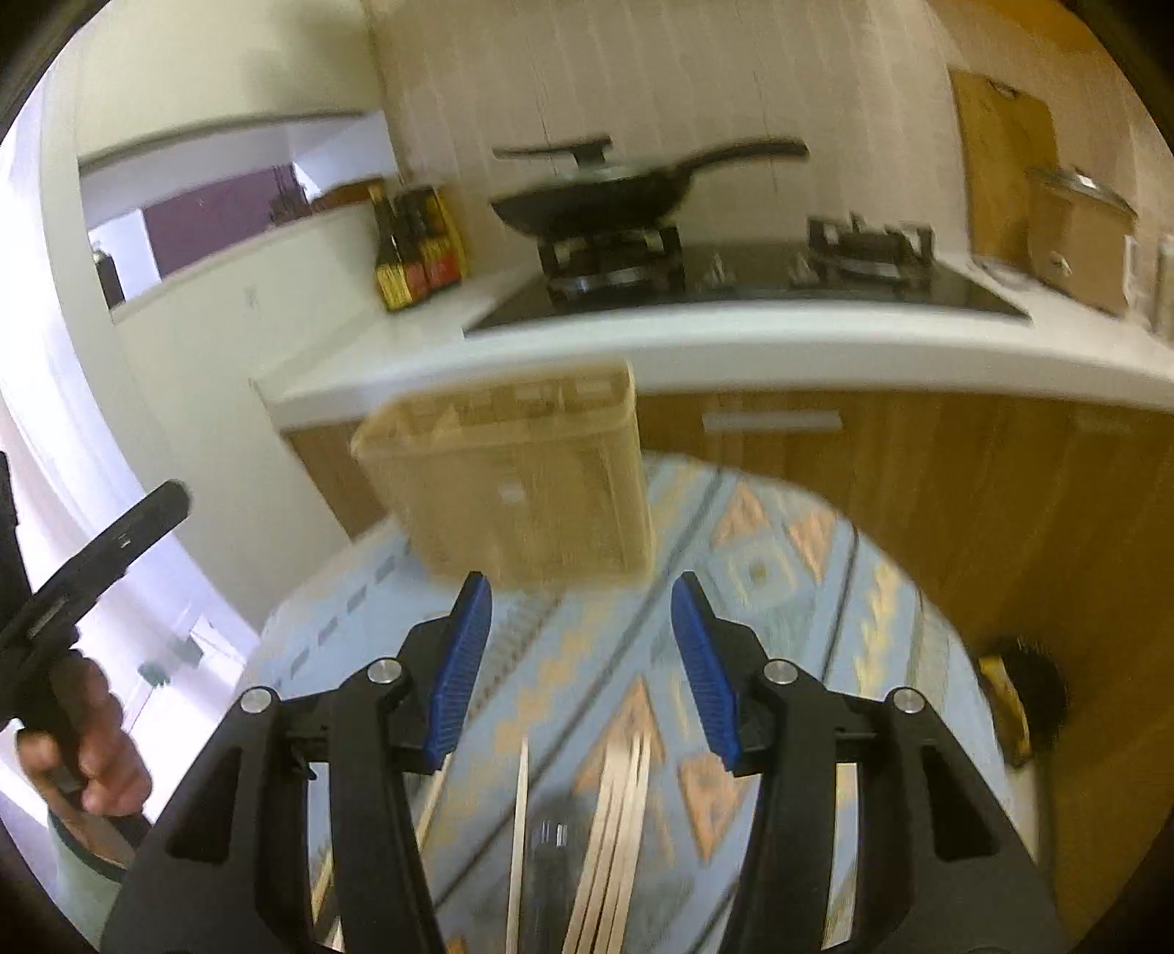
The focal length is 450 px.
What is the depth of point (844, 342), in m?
0.347
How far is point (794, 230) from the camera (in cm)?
76.6
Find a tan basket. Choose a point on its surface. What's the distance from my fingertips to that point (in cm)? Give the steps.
Where the fingertips would meet: pixel (588, 600), depth ≈ 12.9 cm
Tan basket: pixel (519, 478), depth ≈ 26.7 cm
Ahead = object depth − fingertip depth = 26.7 − 12.9 = 13.8 cm
Right of the fingertips ≈ -4.0 cm
Down from the fingertips ≈ -3.5 cm
Straight-line distance = √(ahead² + right² + down²) = √(13.8² + (-4.0)² + (-3.5)²) = 14.8 cm
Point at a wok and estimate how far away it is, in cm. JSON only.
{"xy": [601, 197], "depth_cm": 49.3}
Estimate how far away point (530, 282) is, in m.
0.706
